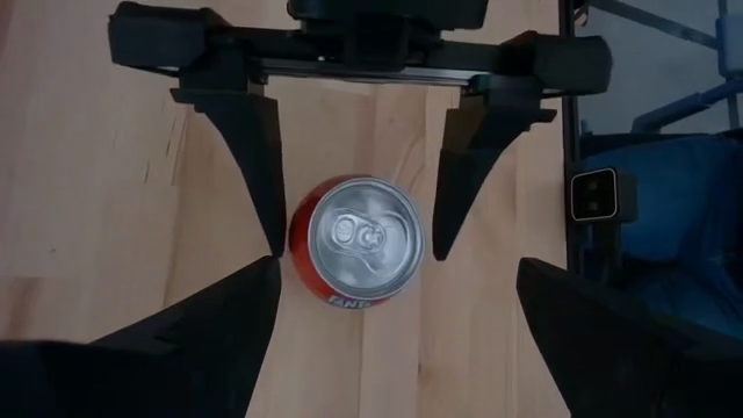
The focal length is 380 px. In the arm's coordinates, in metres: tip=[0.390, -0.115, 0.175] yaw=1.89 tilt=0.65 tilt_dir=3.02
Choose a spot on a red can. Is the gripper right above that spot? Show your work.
Red can: at (356, 238)
Where the gripper would land: (357, 286)
Error right in the image ≈ -0.001 m
Error up in the image ≈ 0.020 m
Image right, in the arm's axes = (cos(yaw), sin(yaw)) = (cos(1.89), sin(1.89)) = (-0.314, 0.949)
Image up, in the arm's axes = (-sin(yaw), cos(yaw)) = (-0.949, -0.314)
Move = error right * image right + error up * image up = -0.001 * (-0.314, 0.949) + 0.020 * (-0.949, -0.314) = (-0.019, -0.007) m
New position = tip + move = (0.390, -0.115) + (-0.019, -0.007) = (0.371, -0.122) m
Distance to move = sqrt((-0.019)^2 + (-0.007)^2) = 0.02025 m
Lined up (within 0.02 m)? 0.02025 >= 0.02, so no
